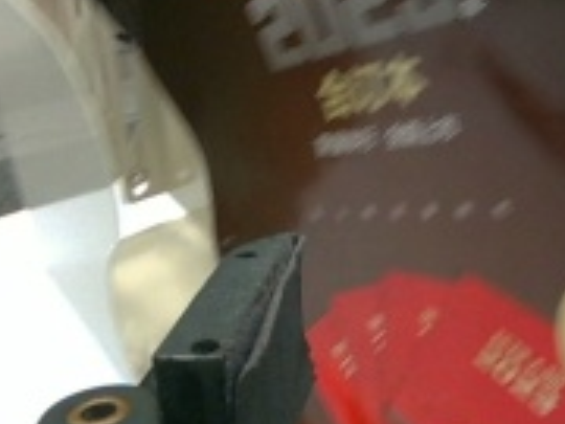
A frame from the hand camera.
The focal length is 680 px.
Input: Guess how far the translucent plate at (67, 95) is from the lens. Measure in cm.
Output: 23.0 centimeters
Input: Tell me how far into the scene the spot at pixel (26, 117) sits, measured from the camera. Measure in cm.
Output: 29.3 centimeters
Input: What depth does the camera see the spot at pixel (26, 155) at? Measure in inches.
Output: 12.6 inches
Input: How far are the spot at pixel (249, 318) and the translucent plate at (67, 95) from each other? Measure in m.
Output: 0.169 meters
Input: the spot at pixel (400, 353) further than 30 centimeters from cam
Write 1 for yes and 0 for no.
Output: 0
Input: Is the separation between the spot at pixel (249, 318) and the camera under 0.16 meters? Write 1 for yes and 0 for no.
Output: 1
